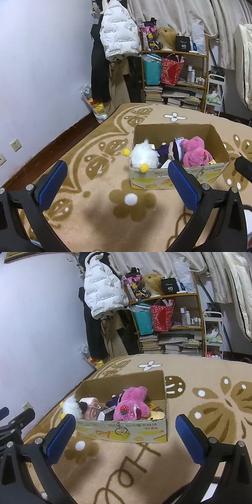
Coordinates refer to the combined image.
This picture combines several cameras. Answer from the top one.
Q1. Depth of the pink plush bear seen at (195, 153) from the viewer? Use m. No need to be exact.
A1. Close to 0.23 meters.

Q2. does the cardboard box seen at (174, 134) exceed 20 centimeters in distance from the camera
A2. yes

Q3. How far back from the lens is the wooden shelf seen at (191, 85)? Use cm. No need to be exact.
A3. 103 centimeters.

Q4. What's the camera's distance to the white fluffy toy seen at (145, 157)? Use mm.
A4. The camera is 221 millimeters from the white fluffy toy seen at (145, 157).

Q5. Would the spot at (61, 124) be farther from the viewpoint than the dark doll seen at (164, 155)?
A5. yes

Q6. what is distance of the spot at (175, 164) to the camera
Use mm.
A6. 98 millimeters from the camera.

